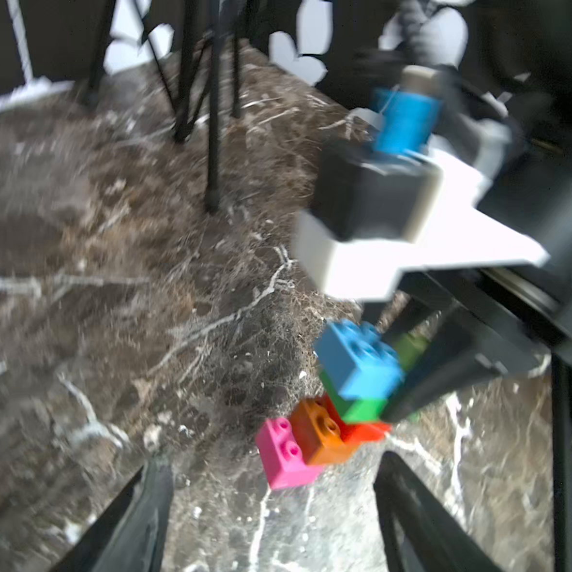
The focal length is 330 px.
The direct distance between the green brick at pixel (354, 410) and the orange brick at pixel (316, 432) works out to 3.2 cm.
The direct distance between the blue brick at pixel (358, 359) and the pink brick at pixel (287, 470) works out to 7.9 cm.
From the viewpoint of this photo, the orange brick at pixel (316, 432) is 18.8 cm away.
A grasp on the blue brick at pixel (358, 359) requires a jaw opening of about 3.3 cm.
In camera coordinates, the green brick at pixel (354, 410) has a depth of 17.0 cm.
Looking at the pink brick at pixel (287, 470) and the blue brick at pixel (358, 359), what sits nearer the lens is the blue brick.
